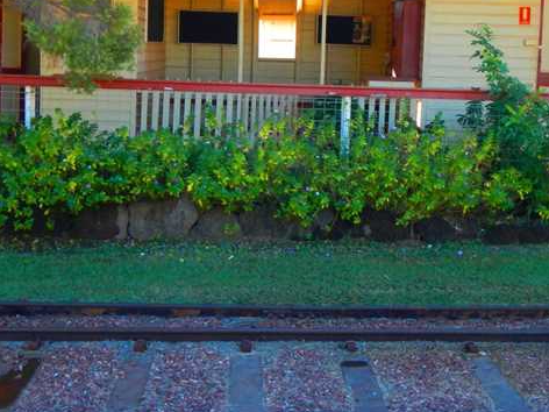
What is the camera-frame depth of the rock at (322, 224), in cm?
844.5
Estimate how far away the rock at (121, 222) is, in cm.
835.9
